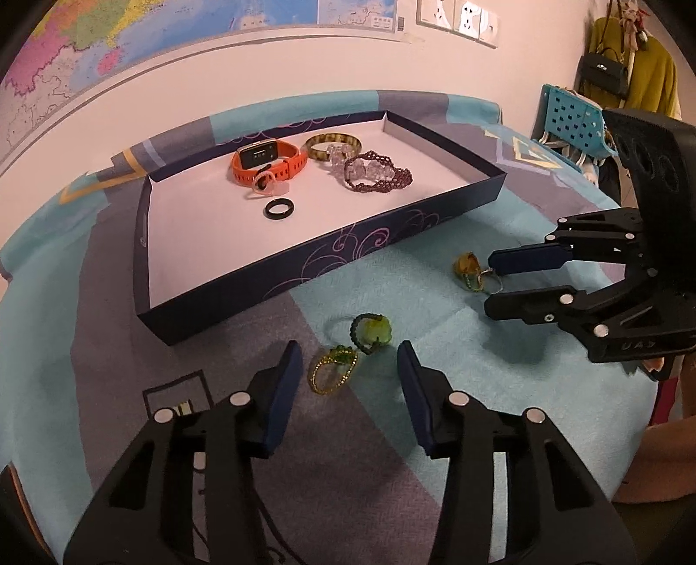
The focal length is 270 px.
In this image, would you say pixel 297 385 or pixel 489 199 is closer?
pixel 297 385

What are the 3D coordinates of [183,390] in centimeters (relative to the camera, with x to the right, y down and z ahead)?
(-8.4, 5.5, 10.9)

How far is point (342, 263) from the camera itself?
0.531 feet

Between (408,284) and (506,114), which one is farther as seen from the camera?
(506,114)

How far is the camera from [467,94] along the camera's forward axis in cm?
43.8

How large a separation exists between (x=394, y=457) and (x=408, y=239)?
0.454 feet

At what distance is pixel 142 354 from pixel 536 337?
23.7 centimetres

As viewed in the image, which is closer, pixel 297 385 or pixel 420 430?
pixel 420 430

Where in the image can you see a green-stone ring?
[372,332]

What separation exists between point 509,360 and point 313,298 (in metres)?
0.117

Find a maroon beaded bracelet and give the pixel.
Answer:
(378,173)

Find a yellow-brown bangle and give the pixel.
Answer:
(332, 144)

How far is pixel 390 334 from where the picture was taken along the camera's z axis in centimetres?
13.3

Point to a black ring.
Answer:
(279, 208)

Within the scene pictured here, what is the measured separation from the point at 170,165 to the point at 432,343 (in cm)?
27.5

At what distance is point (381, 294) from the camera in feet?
0.501

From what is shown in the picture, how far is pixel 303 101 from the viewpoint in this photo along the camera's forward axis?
0.306 meters

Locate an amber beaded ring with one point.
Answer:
(468, 267)

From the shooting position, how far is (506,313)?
5.24 inches

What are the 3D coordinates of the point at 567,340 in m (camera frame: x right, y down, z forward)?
(0.147, 0.040, 0.132)

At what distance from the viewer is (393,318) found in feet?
0.468

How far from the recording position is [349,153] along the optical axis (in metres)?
0.238

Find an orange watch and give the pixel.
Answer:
(270, 163)
